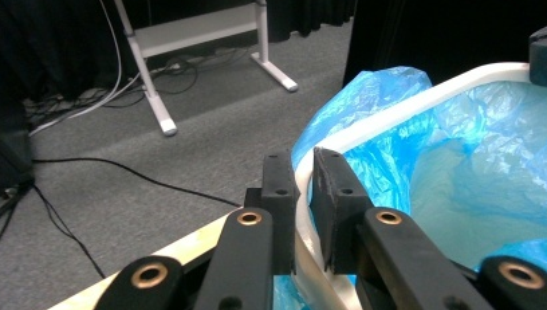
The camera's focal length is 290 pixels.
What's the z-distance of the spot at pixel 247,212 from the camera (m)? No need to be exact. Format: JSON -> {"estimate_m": 0.07}
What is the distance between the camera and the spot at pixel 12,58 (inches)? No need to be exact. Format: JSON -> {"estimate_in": 57}
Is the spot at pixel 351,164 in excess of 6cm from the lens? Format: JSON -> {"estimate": true}
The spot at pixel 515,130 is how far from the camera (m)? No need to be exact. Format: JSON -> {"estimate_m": 0.15}
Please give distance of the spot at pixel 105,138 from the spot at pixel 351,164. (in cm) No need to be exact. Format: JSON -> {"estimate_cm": 163}
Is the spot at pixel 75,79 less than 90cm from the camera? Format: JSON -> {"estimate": false}
